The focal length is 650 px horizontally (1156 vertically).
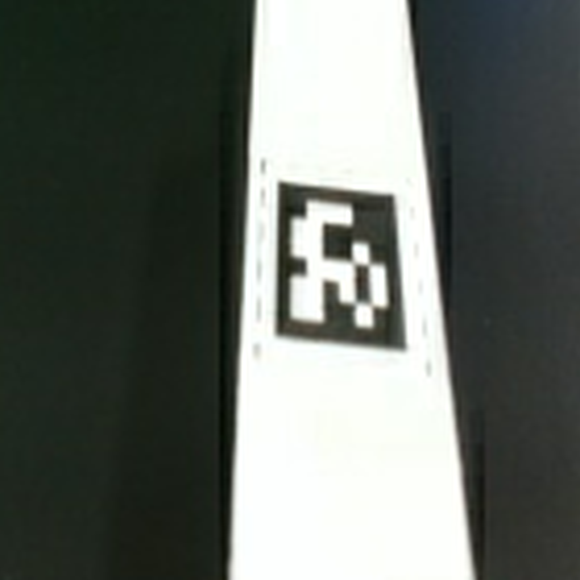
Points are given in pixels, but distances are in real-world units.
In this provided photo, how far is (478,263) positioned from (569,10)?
0.240 feet

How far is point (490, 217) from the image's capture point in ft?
0.512

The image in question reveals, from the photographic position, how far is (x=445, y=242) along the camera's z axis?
0.152 meters

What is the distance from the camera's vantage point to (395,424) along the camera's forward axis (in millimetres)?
91

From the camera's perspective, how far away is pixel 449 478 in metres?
0.088

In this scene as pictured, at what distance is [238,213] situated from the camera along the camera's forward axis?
0.496 ft

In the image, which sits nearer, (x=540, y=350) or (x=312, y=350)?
(x=312, y=350)

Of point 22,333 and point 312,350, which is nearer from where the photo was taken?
point 312,350

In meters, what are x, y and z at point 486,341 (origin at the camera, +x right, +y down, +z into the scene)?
(0.041, 0.006, 0.140)

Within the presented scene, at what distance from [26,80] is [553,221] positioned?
131 mm

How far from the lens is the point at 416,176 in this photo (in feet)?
0.374

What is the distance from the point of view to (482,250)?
15.1cm

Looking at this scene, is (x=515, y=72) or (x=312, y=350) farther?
(x=515, y=72)

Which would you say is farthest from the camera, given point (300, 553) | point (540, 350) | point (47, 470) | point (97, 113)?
point (97, 113)

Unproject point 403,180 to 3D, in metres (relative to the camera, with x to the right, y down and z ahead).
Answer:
(0.020, -0.011, 0.114)

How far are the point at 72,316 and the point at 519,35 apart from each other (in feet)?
0.424

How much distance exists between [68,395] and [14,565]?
2.2 cm

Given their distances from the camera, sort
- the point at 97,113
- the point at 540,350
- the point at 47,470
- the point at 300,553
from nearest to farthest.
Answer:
the point at 300,553
the point at 47,470
the point at 540,350
the point at 97,113

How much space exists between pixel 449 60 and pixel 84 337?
10.6cm

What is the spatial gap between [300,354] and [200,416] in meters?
0.038

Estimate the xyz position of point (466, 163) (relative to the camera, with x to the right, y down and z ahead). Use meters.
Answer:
(0.043, -0.018, 0.164)

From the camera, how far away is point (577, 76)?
0.182 meters

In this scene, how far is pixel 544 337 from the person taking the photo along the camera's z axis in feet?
0.465
